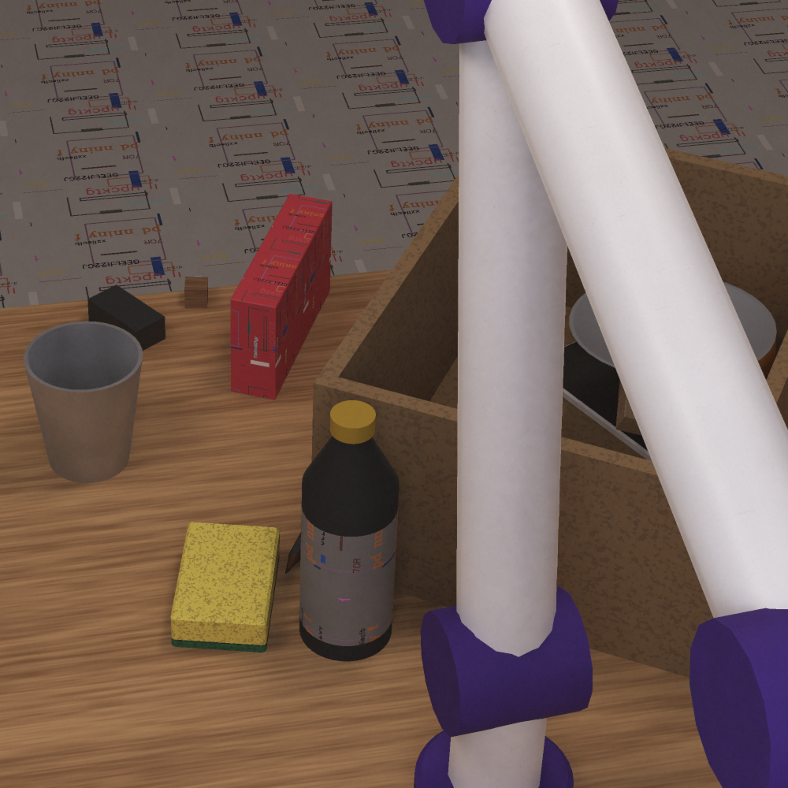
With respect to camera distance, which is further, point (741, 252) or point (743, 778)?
point (741, 252)

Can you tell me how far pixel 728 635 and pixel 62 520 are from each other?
0.87 meters

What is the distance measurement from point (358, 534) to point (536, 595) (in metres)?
0.20

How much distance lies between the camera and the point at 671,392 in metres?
0.99

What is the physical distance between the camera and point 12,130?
342.1cm

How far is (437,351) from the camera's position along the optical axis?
5.913ft

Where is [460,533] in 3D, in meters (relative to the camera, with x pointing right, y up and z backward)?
(0.039, -0.083, -1.344)

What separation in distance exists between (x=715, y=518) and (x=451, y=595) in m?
0.68

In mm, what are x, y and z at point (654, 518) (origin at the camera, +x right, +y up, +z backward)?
(174, -83, -1514)

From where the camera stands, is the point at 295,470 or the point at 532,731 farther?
the point at 295,470

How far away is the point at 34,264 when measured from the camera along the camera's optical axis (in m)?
3.15

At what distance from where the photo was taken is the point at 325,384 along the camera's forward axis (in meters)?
1.56

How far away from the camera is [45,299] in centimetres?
308.1

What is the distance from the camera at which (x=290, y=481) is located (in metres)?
1.74

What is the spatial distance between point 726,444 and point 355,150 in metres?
2.48

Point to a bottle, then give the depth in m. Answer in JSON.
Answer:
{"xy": [348, 540], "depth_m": 1.516}

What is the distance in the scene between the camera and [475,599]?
134.9 centimetres

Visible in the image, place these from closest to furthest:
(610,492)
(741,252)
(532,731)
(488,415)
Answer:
(488,415) → (532,731) → (610,492) → (741,252)
